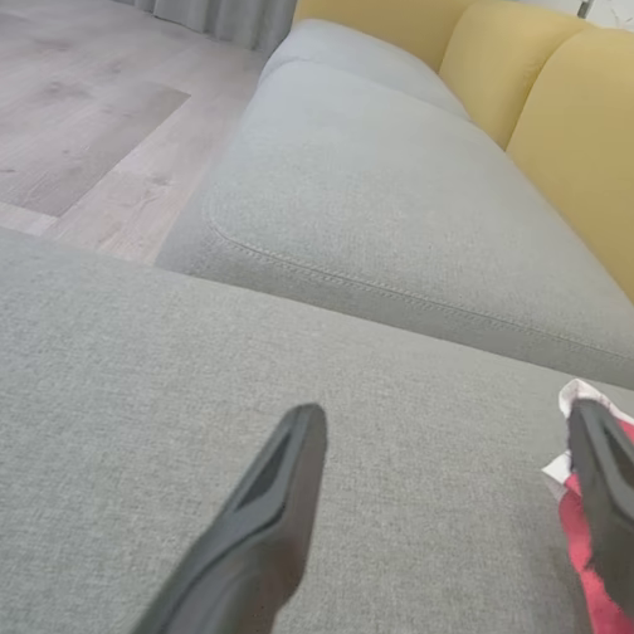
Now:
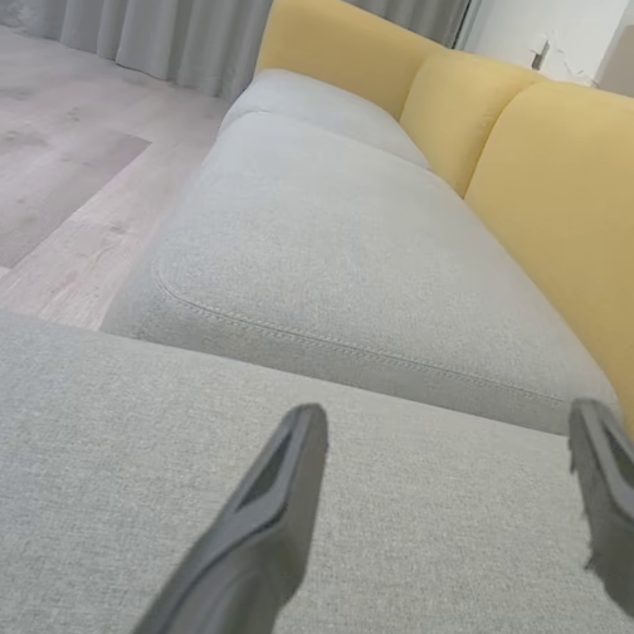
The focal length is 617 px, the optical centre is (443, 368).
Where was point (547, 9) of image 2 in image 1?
out of view
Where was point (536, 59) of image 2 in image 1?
[582, 7]
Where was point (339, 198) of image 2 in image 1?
[382, 146]
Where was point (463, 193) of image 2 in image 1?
[504, 144]
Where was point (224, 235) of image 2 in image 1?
[271, 179]
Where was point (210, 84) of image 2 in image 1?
[247, 37]
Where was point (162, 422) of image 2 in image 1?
[224, 350]
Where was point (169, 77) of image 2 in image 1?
[206, 29]
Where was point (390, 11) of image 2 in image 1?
out of view
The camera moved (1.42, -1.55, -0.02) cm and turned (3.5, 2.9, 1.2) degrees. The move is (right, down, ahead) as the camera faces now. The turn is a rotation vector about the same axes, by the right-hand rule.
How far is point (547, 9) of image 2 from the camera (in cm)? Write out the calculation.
Same point in image 1: out of view, so can't triangulate
Depth ≈ 225.1 cm
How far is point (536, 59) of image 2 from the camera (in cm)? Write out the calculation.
Same point in image 1: (582, 7)
Lens distortion: small
With the camera's turn undone = (582, 7) rotated by (-3.5, -2.9, -1.2) degrees = (539, 57)
Shift in x = 539 - 536 = 3 px, too small to triangulate
Depth ≈ 225.1 cm
